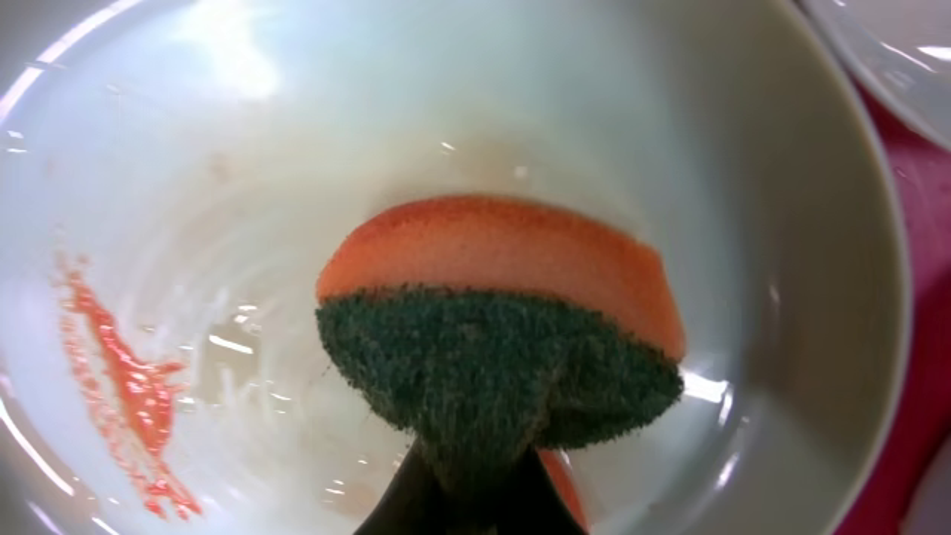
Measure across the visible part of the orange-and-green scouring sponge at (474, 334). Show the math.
Real size ≈ 5.9 cm
Edge pixels: (353, 384), (661, 258)
Apparent size = sqrt((661 - 353)^2 + (384 - 258)^2) = 333 px
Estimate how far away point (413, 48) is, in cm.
7.4
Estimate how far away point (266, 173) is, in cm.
8.4
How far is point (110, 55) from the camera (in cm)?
7.4
